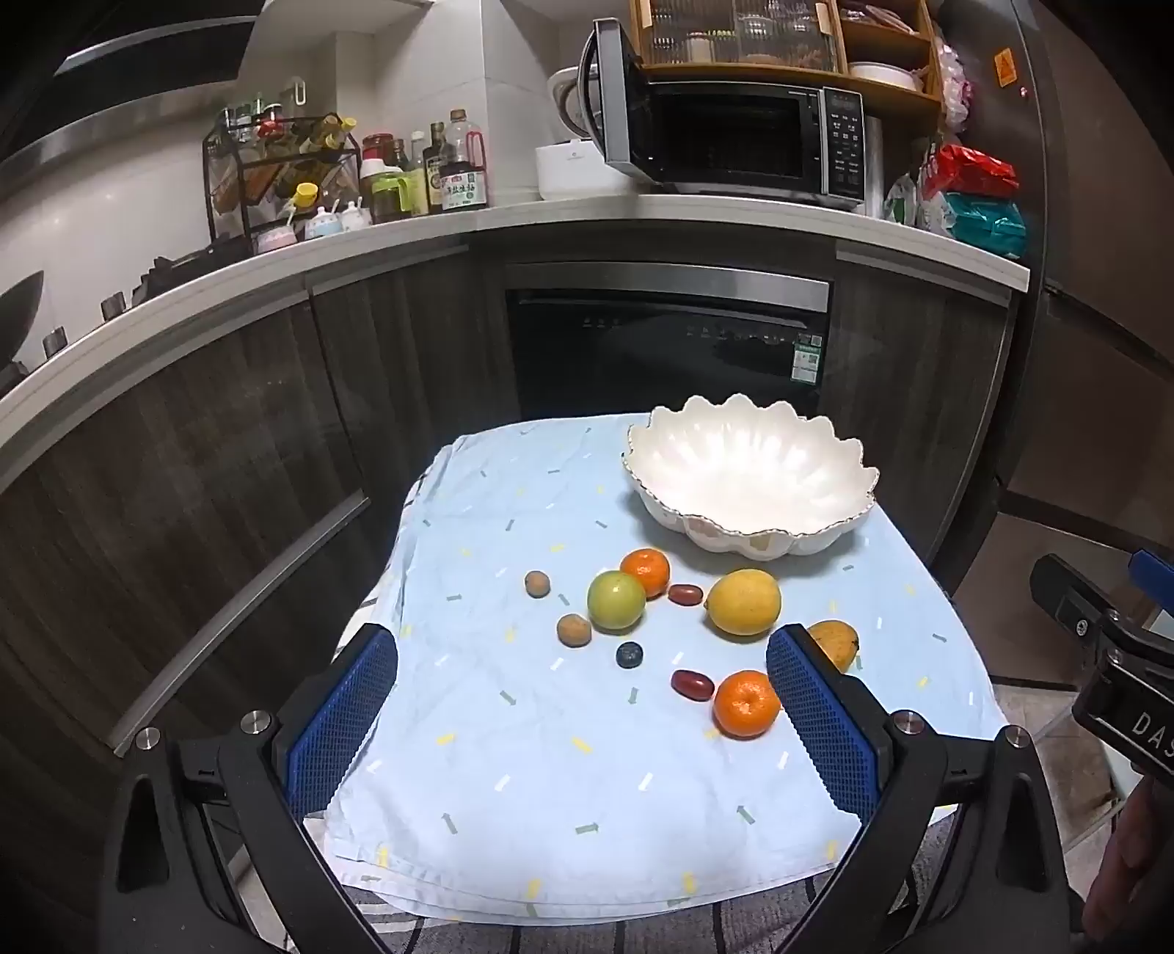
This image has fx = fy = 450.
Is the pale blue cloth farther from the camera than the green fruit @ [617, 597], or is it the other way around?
The green fruit is farther.
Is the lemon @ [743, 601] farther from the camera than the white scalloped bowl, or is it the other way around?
The white scalloped bowl is farther.
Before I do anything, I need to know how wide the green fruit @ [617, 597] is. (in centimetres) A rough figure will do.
Looks like 5 cm.
